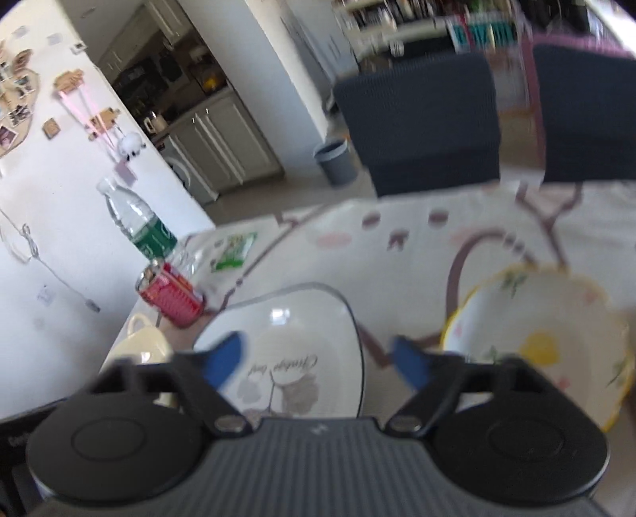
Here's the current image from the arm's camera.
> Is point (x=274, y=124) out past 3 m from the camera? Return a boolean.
false
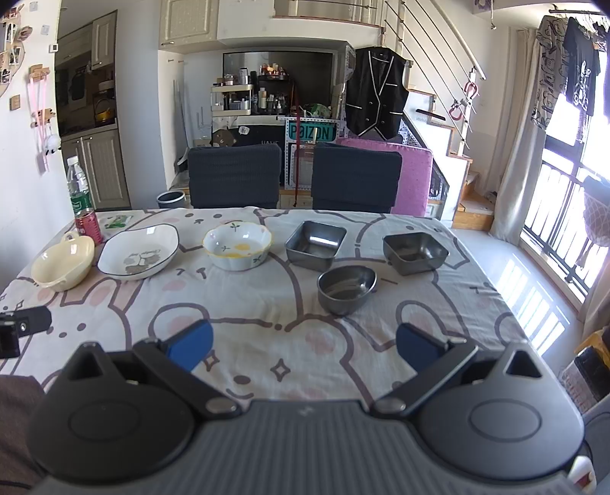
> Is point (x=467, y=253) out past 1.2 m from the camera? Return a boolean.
false
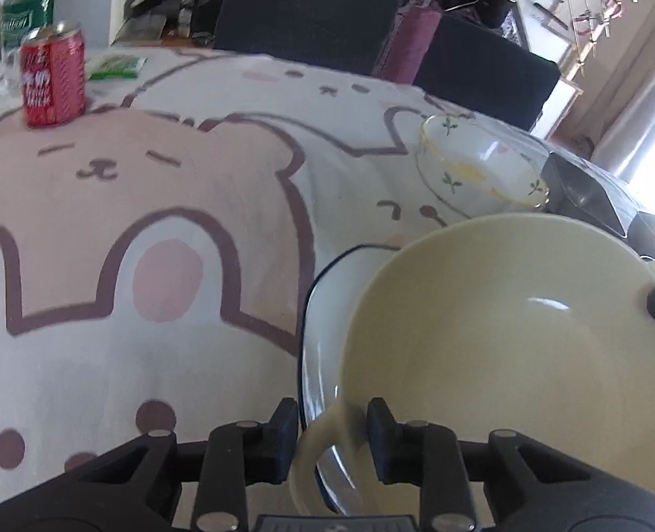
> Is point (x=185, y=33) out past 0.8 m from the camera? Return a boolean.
true
